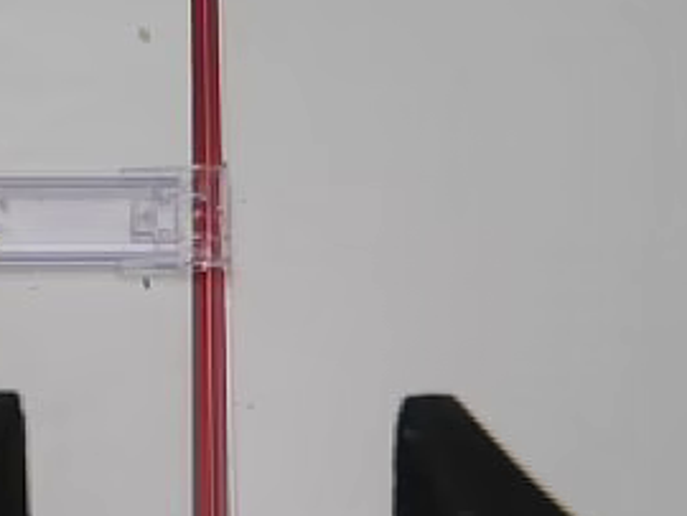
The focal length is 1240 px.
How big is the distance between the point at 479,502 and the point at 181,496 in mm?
264

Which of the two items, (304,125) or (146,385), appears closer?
(146,385)

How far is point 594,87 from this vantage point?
44.6 cm

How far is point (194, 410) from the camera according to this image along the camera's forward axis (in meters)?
0.364

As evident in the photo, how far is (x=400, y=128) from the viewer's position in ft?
1.396

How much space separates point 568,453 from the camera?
37.1 centimetres

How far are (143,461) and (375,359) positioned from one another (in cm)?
7.5

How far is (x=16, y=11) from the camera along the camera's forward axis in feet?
1.422

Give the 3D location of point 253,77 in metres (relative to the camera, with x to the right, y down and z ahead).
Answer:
(-0.031, -0.063, 0.431)

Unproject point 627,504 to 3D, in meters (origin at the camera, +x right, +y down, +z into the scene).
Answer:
(0.078, 0.068, 0.366)

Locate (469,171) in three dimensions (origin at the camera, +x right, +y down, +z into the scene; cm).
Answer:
(4.2, -2.9, 42.0)

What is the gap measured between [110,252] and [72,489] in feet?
0.250

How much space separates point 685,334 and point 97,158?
192 millimetres

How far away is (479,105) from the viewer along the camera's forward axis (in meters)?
0.436

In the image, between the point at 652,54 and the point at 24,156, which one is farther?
the point at 652,54

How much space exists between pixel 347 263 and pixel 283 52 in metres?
0.089

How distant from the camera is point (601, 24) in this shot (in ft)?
1.519

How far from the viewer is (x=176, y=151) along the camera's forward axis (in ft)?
1.346

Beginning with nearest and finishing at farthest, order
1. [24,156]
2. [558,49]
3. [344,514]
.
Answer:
[344,514]
[24,156]
[558,49]

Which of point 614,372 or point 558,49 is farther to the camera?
point 558,49

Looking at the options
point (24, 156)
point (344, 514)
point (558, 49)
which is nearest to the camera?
point (344, 514)

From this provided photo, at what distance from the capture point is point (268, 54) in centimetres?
43.7

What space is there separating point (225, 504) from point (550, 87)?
191 mm
